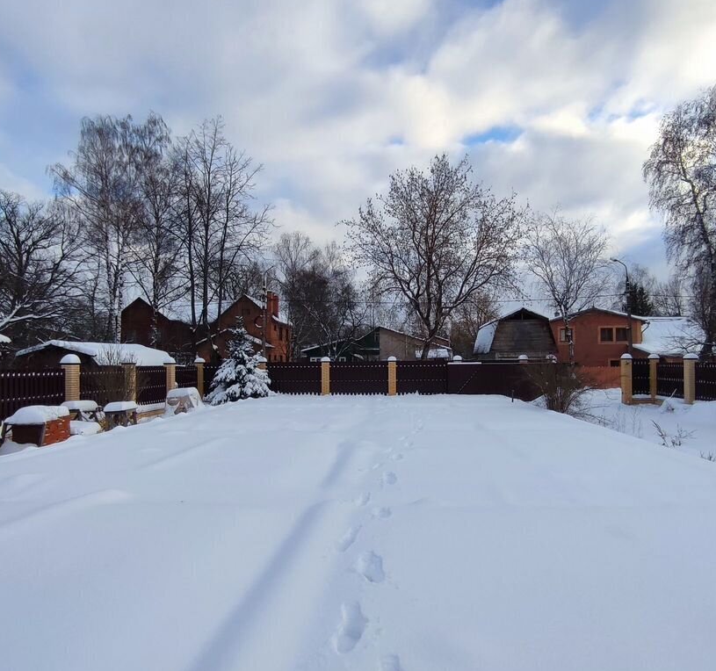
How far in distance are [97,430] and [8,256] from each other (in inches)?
623

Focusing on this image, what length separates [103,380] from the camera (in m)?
12.1

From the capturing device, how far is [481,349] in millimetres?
35821

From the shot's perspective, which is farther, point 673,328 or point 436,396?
point 673,328

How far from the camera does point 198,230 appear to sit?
938 inches

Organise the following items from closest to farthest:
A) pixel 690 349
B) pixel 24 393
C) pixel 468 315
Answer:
pixel 24 393 → pixel 690 349 → pixel 468 315

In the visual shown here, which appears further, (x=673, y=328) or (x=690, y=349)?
(x=673, y=328)

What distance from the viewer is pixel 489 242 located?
23300 millimetres

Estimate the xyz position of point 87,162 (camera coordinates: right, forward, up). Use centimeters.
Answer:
(-1162, 2166, 744)

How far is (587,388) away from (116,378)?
1116 cm

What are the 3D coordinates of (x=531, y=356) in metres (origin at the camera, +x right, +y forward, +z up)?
(11.50, 31.93, -1.36)

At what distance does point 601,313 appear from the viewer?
34.2m

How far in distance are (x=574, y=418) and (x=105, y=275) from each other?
20928 mm

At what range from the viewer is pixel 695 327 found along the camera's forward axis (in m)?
26.7

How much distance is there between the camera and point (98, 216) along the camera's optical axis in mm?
21546

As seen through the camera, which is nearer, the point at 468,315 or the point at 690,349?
the point at 690,349

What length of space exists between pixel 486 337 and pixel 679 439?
86.3 feet

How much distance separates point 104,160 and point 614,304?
43480 millimetres

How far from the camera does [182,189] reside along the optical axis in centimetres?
2341

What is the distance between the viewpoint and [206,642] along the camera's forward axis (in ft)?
7.00

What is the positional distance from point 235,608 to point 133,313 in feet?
132

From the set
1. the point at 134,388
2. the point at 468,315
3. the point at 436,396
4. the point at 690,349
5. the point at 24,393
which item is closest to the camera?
the point at 24,393

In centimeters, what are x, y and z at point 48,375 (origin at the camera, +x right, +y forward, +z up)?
(-684, 1122, -88)
